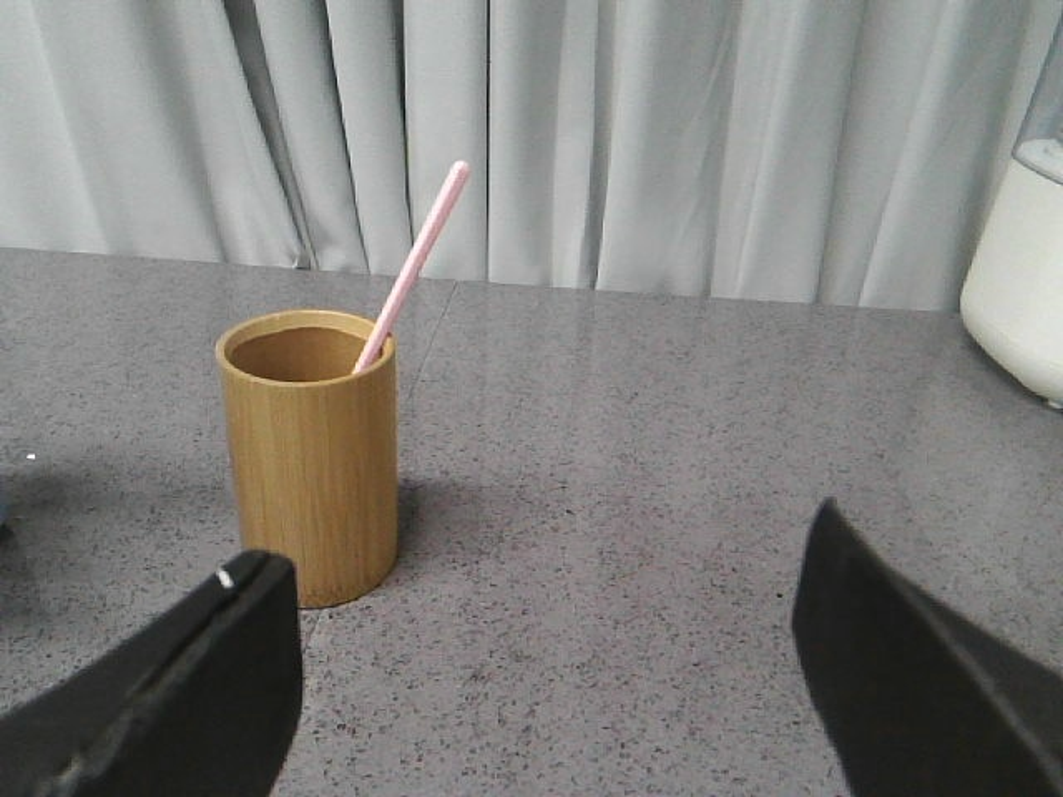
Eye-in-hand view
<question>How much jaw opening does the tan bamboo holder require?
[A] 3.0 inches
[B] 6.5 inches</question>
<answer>A</answer>
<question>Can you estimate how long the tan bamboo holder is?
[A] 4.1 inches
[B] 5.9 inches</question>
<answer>B</answer>
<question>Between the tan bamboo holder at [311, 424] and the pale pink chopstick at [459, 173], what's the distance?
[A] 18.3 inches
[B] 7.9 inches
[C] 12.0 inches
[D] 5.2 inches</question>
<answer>D</answer>
